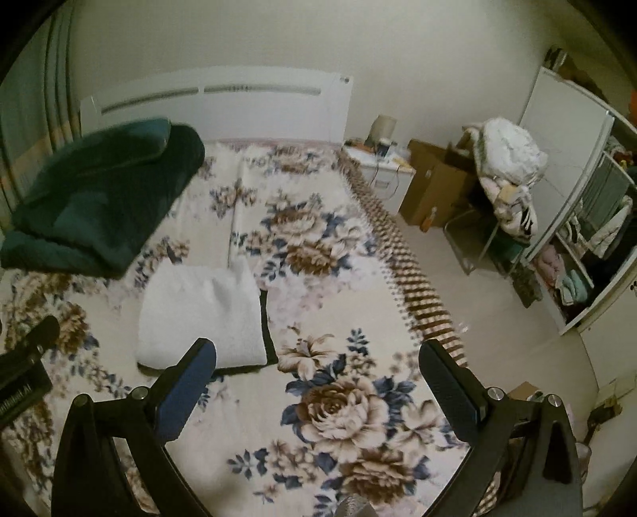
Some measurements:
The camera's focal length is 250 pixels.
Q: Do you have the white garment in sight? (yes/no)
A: Yes.
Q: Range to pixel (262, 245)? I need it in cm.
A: 70.9 centimetres.
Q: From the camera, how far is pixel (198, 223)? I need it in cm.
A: 73.3 centimetres.
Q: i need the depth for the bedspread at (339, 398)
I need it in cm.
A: 45.7 centimetres.
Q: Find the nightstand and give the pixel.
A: (382, 167)
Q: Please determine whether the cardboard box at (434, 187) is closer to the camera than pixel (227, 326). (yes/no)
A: No.
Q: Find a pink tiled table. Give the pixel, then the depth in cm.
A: No pink tiled table in view.
